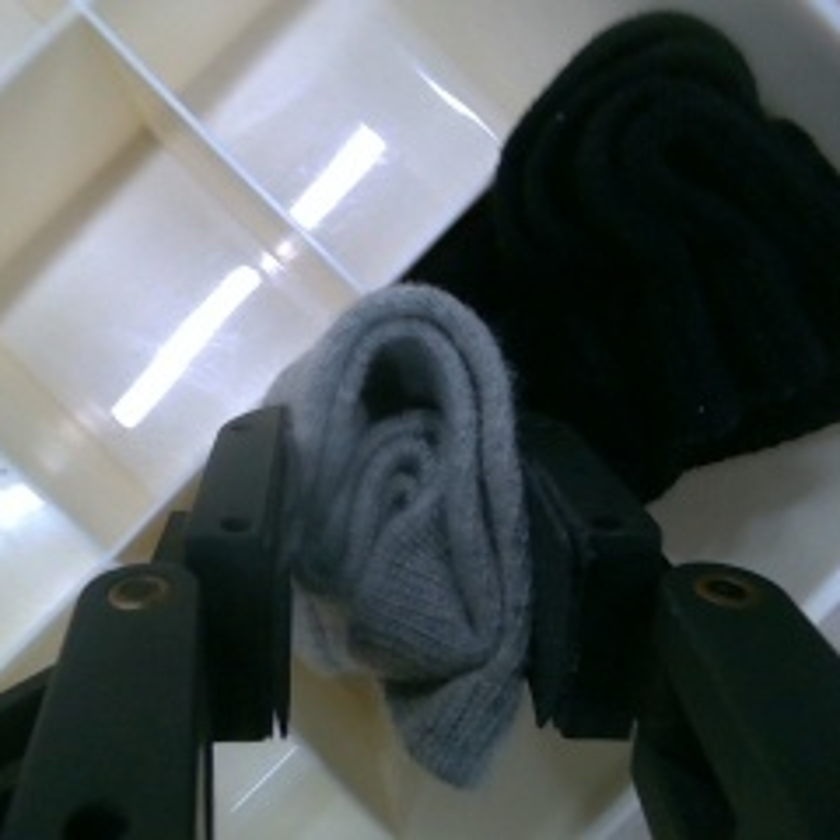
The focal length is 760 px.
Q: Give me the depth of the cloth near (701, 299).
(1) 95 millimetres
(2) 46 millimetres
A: 1
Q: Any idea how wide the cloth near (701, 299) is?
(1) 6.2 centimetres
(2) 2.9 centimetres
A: 1
